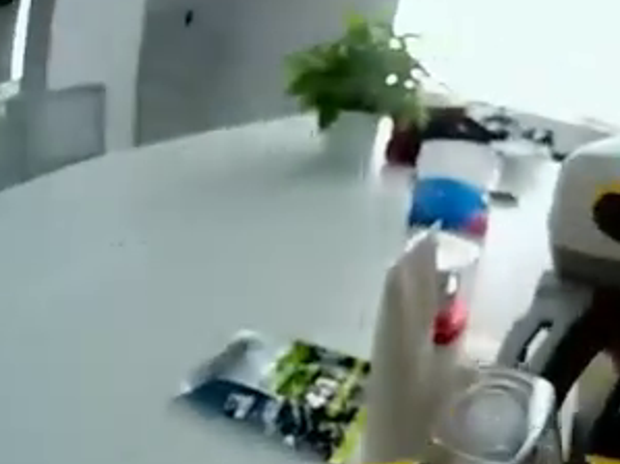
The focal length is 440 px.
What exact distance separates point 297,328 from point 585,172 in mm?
338

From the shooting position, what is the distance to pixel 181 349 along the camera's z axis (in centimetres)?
40.3

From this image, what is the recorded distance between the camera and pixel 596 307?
159 mm

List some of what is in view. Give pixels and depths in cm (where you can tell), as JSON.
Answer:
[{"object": "potted plant", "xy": [351, 77], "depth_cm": 97.0}, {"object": "blue-banded jar", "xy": [448, 193], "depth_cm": 67.8}, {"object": "upright white tube", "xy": [405, 369], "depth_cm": 17.5}, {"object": "white table", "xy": [52, 369]}]

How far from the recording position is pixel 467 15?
2.084 metres

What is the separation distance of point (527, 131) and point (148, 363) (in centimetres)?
136.2

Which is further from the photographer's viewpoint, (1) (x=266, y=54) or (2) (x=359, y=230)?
(1) (x=266, y=54)

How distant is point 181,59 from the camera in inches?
118.07

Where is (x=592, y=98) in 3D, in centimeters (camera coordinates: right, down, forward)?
(138.5, -74.5, 186.1)

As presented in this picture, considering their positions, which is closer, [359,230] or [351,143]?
[359,230]

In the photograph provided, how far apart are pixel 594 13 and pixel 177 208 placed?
2.182m

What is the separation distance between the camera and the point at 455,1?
6.877 feet

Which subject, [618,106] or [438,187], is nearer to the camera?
[438,187]

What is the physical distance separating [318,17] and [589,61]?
5.234 ft

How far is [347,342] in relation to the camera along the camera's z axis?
0.413m

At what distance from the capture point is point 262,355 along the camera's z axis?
15.44 inches

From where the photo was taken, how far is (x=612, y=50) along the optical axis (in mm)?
1731

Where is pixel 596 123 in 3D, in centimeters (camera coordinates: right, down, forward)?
(136.1, -58.6, 179.6)
